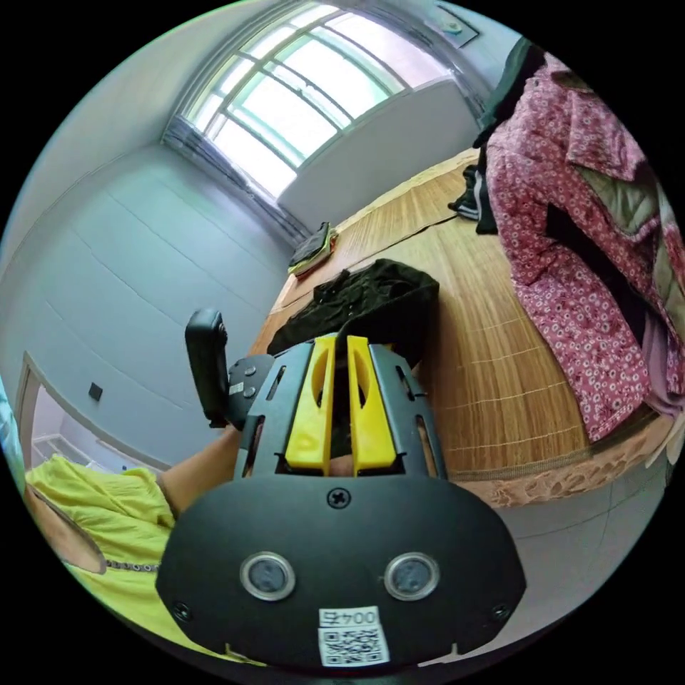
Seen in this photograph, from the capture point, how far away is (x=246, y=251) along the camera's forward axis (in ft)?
5.324

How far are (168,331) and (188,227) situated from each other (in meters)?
0.975

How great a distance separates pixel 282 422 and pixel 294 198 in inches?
87.09

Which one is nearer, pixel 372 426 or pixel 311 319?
pixel 372 426

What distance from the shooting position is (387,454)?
0.061 metres

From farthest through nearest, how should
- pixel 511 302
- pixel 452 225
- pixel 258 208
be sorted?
1. pixel 258 208
2. pixel 452 225
3. pixel 511 302

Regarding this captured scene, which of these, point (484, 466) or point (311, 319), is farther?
point (311, 319)

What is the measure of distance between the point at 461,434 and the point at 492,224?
0.481 metres

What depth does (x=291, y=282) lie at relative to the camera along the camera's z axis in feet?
3.930

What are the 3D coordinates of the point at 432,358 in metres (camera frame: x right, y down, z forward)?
(0.153, 0.019, 0.326)

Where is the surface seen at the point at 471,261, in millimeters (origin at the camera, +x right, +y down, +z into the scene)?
(285, -193, 371)

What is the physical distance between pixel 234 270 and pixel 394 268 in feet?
5.036

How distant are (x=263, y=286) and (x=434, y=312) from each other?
1670mm

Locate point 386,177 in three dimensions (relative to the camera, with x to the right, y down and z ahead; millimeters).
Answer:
(348, -1414, 1279)

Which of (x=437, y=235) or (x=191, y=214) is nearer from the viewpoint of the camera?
(x=437, y=235)

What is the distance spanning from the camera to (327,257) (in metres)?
1.030

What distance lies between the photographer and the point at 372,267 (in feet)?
1.826

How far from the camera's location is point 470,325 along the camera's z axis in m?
0.308

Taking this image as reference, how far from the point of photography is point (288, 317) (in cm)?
90.3

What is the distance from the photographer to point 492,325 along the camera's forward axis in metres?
0.279

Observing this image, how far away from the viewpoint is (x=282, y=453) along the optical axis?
0.060 metres

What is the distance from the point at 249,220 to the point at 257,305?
40.33 inches

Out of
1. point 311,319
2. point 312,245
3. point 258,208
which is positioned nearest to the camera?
point 311,319
